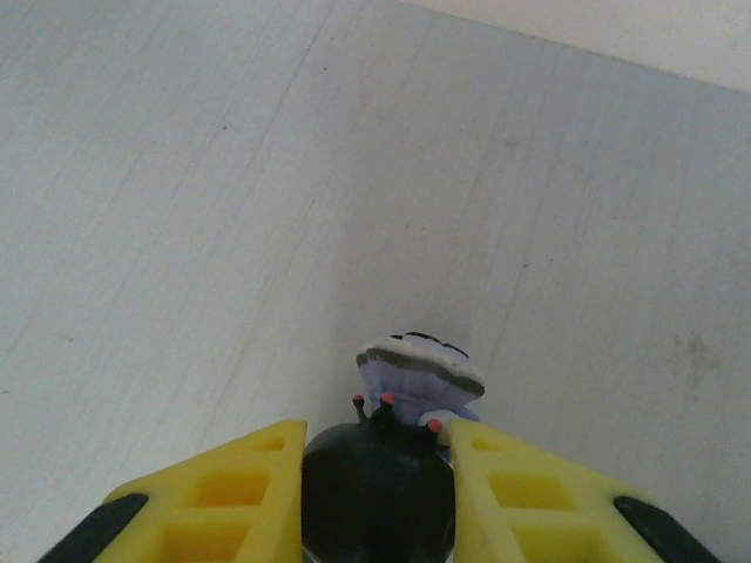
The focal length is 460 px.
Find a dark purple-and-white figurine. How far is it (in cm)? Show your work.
Position in the image: (431, 380)
Edge pixels: (361, 350), (466, 404)
Size in pixels = √((466 - 361)² + (404 - 350)²) = 118 px
Physical size ≈ 2.5 cm
Depth = focal length · physical size / size in pixels = 460 · 2.5 / 118 = 9.7 cm
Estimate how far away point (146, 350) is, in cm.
12.8
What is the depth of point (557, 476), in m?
0.070
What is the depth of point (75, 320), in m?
0.131
